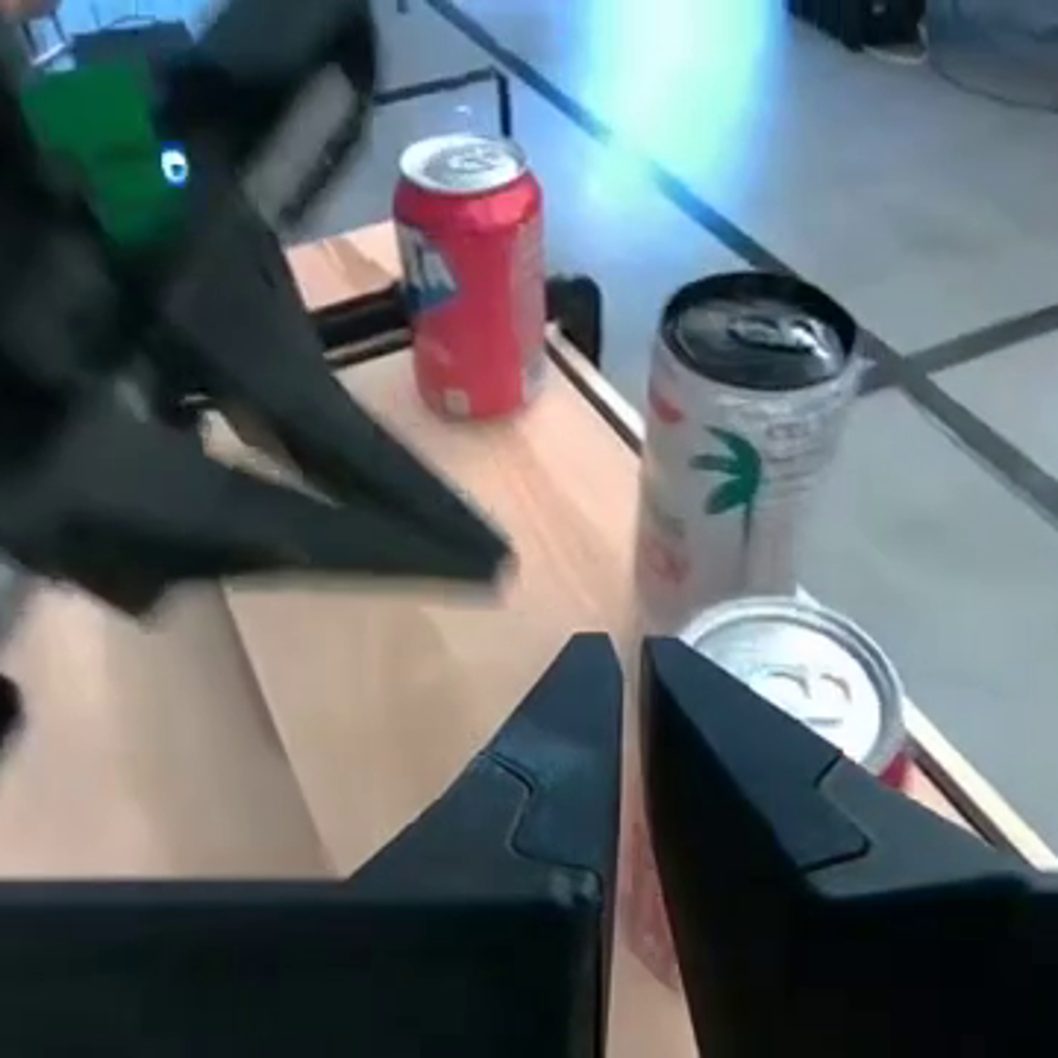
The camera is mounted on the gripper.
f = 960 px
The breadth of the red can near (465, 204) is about six centimetres.
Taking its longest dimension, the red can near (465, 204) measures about thirteen centimetres.
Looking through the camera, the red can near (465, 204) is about thirty-nine centimetres away.
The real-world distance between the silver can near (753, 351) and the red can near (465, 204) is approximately eighteen centimetres.
